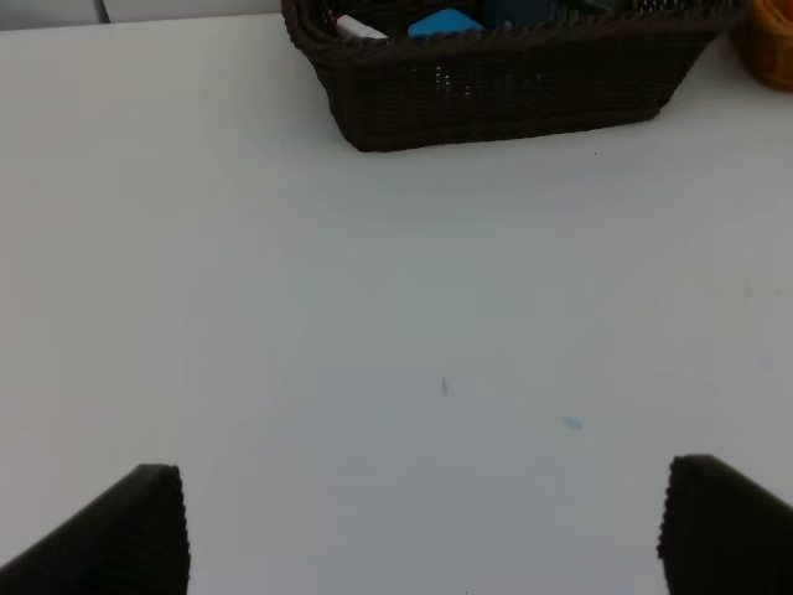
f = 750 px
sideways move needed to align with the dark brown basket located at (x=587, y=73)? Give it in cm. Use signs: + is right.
+11.5
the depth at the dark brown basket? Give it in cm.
47.7
